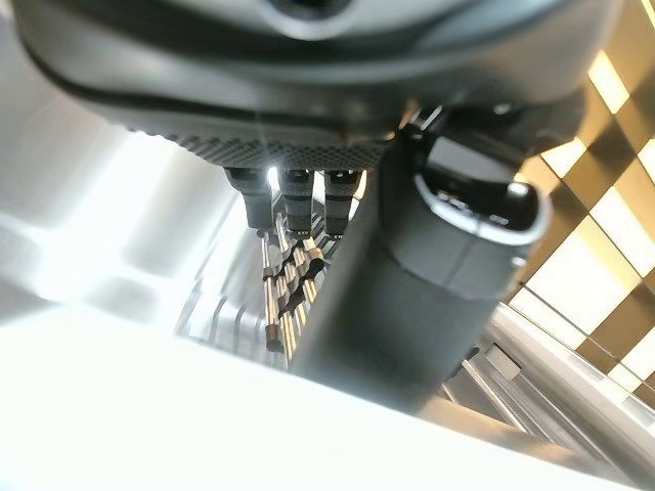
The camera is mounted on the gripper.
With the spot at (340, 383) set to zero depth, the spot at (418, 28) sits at -3.0 cm.
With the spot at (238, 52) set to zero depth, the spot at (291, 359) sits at 4.5 cm.
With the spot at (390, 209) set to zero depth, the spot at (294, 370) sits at 2.8 cm.
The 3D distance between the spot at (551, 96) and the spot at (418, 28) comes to 2.9 cm.
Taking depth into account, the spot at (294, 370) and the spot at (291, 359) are 0.5 cm apart.
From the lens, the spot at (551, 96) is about 5.6 cm away.
